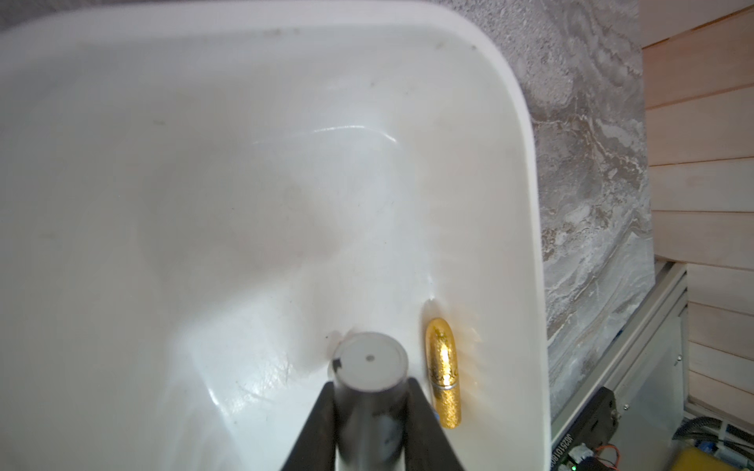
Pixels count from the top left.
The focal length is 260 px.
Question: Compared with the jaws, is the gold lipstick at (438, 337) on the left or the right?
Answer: Right

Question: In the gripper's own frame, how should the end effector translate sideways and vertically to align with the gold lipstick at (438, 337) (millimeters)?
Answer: Right by 43 mm and down by 39 mm

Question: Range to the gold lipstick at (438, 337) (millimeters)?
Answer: 167 mm

